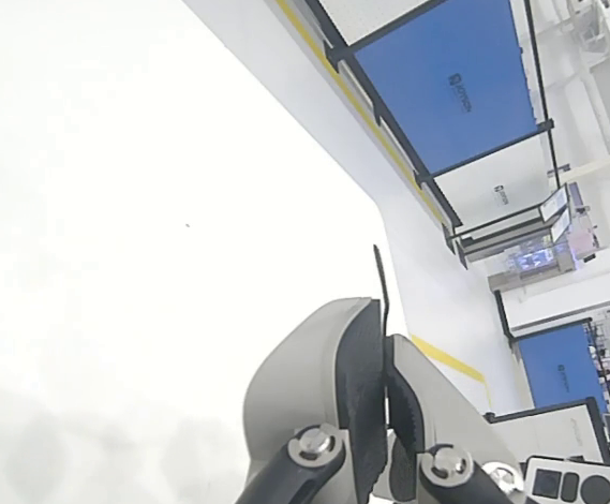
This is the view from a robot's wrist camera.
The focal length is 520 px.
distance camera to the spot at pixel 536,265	4.41 m
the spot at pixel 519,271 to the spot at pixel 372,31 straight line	2.91 m
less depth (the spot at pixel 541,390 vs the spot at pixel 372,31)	the spot at pixel 372,31
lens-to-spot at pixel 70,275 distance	0.27 m
